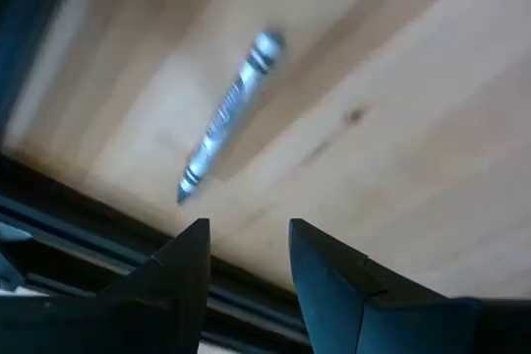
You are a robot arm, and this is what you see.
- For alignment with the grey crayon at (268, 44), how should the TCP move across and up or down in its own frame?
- right: 0.6 centimetres, up: 6.2 centimetres
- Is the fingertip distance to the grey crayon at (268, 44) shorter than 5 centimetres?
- nope
